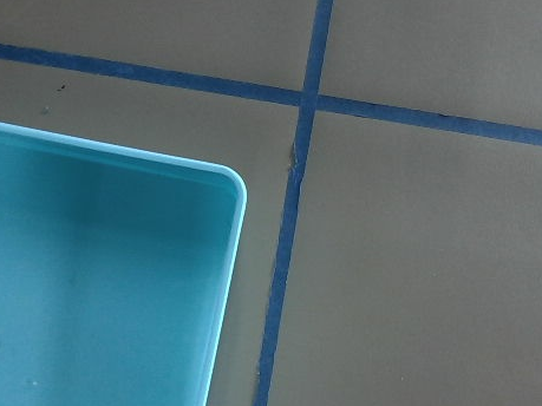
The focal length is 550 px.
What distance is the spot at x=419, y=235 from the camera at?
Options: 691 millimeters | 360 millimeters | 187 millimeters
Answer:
360 millimeters
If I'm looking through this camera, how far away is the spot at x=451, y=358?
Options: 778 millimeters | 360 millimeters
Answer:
360 millimeters
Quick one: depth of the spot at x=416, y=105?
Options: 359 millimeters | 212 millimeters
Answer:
359 millimeters
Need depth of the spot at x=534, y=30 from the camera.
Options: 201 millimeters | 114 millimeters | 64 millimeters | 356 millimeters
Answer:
356 millimeters
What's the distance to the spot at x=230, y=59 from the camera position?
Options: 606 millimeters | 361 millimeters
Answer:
361 millimeters
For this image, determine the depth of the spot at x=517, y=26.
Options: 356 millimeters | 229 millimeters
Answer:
356 millimeters
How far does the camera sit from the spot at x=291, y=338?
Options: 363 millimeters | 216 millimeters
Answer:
363 millimeters
